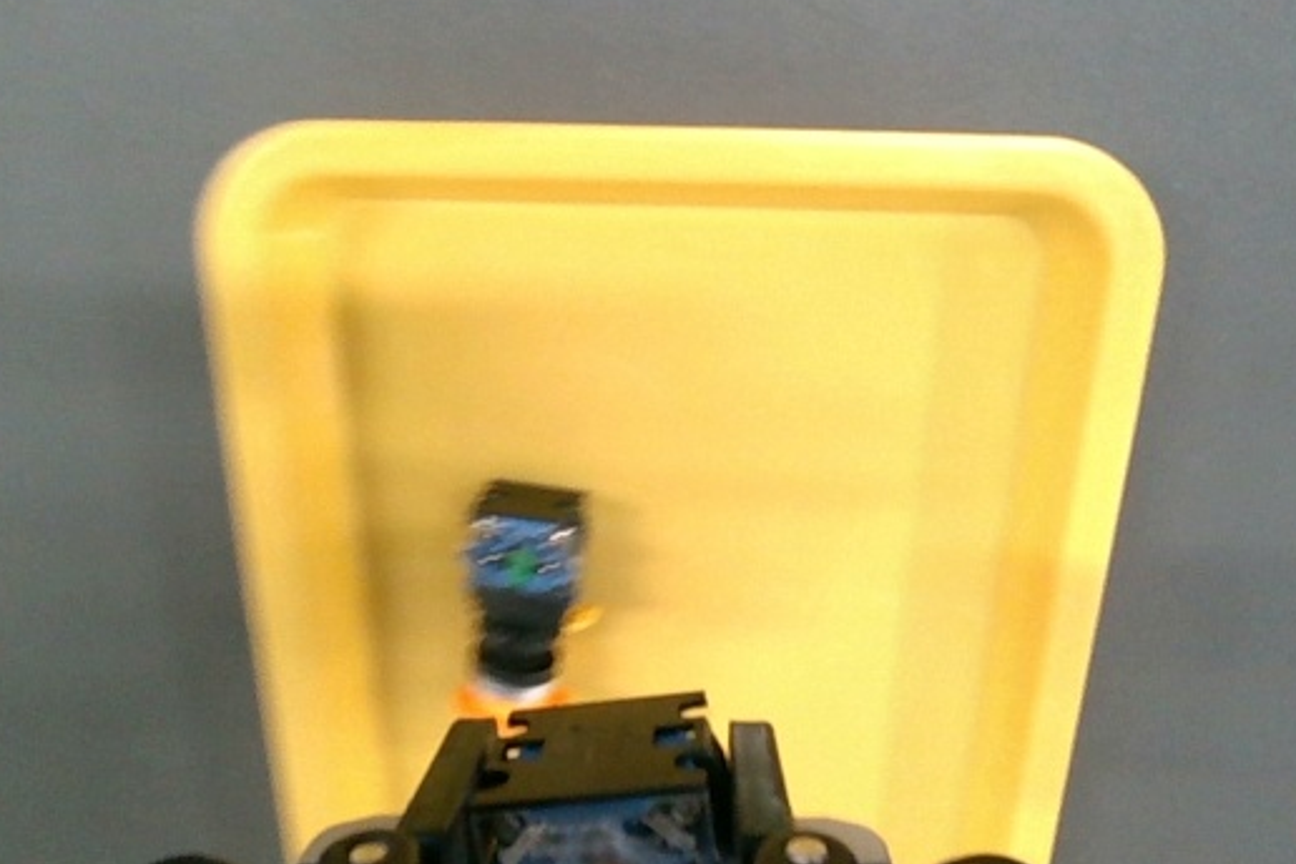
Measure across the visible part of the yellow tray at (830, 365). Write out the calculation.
Real size ~ 26.7 cm
Opposite edges: (232, 488), (1116, 511)
Apparent size = sqrt((1116 - 232)**2 + (511 - 488)**2) = 884 px
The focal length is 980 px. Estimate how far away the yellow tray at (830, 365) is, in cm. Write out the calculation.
Depth = focal length * real size / apparent size = 980 * 26.7 / 884 = 29.6 cm
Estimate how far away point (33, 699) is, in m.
0.366
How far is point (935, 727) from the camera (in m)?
0.348
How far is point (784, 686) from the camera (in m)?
0.345
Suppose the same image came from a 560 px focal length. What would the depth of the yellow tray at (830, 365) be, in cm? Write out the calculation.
Depth = focal length * real size / apparent size = 560 * 26.7 / 884 = 16.9 cm
